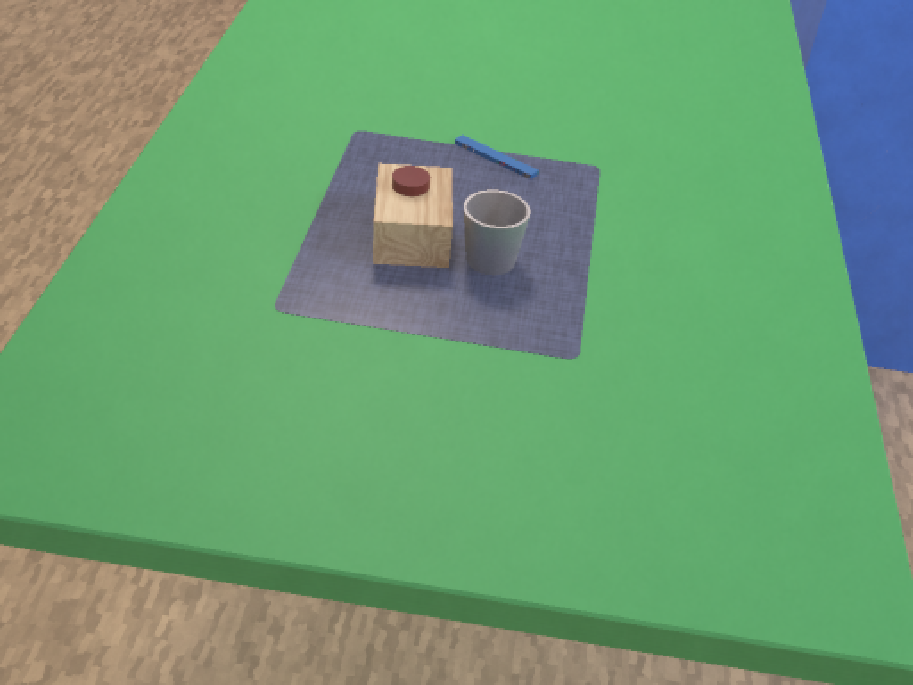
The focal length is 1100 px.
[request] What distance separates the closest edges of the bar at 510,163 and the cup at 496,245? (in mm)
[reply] Approximately 106 mm
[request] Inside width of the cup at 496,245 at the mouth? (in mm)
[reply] Approximately 47 mm
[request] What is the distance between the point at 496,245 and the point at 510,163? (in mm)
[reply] Approximately 166 mm
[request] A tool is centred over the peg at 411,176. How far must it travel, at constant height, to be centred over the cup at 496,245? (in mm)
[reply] Approximately 77 mm
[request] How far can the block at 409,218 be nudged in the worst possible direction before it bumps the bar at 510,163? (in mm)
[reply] Approximately 85 mm
